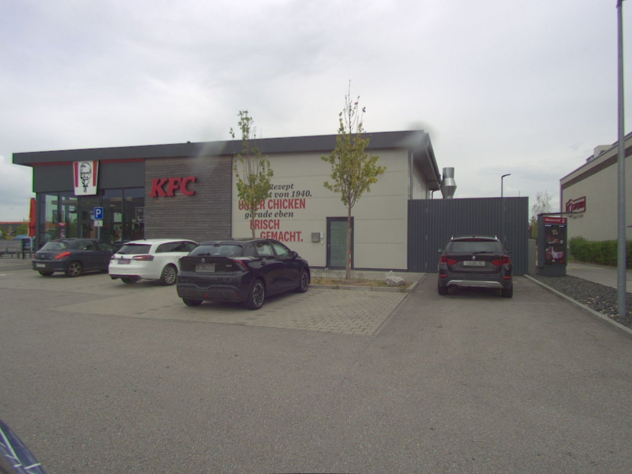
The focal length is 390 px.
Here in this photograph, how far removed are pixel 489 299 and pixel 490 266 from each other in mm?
825

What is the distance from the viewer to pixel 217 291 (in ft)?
25.7

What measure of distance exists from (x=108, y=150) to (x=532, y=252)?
71.1 ft

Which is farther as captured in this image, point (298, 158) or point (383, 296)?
point (298, 158)

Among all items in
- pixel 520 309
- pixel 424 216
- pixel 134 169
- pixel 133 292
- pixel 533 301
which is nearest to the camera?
pixel 520 309

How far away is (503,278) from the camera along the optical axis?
910 centimetres

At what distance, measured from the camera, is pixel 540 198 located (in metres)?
66.6

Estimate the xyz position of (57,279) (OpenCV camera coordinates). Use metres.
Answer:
(-10.02, 1.59, 15.21)

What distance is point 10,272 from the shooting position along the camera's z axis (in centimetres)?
1790

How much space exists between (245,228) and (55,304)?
34.5 feet

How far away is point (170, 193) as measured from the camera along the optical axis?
67.3ft

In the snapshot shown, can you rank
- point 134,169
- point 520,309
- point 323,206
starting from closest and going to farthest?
1. point 520,309
2. point 323,206
3. point 134,169

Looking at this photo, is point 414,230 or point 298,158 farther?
point 298,158

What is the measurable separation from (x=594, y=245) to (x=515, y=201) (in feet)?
42.9

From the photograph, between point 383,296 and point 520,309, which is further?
point 383,296

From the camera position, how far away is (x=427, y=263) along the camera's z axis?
16370mm

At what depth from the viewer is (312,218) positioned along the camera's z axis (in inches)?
712

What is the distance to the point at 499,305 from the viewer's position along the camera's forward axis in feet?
28.5

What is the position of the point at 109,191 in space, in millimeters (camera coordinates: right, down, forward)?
(-11867, -2518, 22514)

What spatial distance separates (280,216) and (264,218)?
0.87m

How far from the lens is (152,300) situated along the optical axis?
32.5ft

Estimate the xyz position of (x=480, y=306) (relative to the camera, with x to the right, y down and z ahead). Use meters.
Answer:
(3.56, 1.46, 8.58)

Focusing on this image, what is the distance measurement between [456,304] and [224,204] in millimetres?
13491
